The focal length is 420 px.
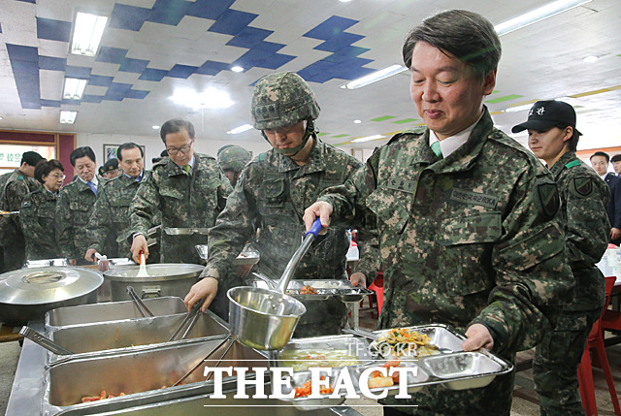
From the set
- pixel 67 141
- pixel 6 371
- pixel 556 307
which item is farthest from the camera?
pixel 67 141

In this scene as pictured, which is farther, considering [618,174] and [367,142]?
[367,142]

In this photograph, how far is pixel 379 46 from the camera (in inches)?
220

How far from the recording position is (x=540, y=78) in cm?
713

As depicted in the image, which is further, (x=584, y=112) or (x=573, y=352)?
(x=584, y=112)

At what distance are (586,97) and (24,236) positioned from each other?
10.2 metres

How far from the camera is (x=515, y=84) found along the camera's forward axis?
7539 millimetres

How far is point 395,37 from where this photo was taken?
5.31 m

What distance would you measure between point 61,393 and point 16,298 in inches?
19.9

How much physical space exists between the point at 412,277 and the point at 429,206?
21 centimetres

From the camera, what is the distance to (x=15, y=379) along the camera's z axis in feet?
3.56

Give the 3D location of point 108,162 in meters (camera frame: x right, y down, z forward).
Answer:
(-2.69, -0.61, 5.54)

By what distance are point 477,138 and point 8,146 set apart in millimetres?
13107

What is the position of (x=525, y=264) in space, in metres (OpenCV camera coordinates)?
(0.51, 0.13, 0.98)

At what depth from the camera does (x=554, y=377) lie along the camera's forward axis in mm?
2121

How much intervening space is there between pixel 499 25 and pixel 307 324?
471cm

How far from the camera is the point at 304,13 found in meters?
4.62

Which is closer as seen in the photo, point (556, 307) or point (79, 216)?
point (556, 307)

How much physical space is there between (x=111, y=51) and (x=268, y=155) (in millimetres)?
4733

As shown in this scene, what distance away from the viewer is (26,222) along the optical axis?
16.6ft

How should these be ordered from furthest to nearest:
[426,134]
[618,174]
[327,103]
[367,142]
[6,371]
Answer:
[367,142] → [327,103] → [618,174] → [6,371] → [426,134]

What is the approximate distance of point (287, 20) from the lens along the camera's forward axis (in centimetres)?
482

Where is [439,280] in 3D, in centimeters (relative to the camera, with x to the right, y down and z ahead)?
(35, 20, 114)
